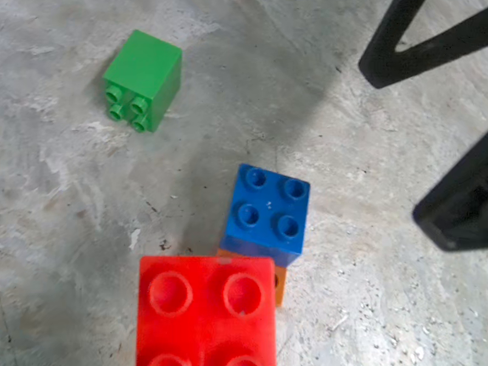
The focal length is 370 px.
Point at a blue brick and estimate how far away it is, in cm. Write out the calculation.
Pixel: (270, 197)
Edge pixels: (230, 207), (305, 225)
Span in pixels = √((305 − 230)² + (225 − 207)²) = 77 px
True span ≈ 3.1 cm
Depth = focal length × true span ÷ span in pixels = 370 × 3.1 ÷ 77 = 14.9 cm
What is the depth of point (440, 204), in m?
0.09
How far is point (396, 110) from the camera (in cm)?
25.7
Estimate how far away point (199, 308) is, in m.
0.09
